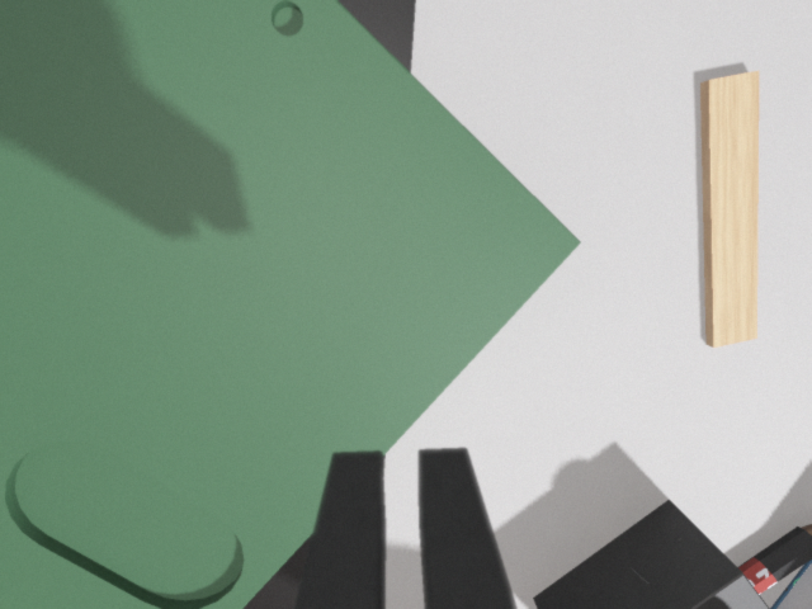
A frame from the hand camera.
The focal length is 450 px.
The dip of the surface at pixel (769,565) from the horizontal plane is 60 degrees.
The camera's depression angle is 75 degrees.
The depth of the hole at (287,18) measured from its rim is 0.4 centimetres.
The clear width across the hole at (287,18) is 0.8 centimetres.
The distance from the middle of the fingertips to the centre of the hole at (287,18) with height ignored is 9.8 centimetres.
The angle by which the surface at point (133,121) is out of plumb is 90 degrees.
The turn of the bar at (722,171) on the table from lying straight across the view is 79 degrees.
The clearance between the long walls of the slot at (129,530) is 4.1 centimetres.
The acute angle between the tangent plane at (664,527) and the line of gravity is 0 degrees.
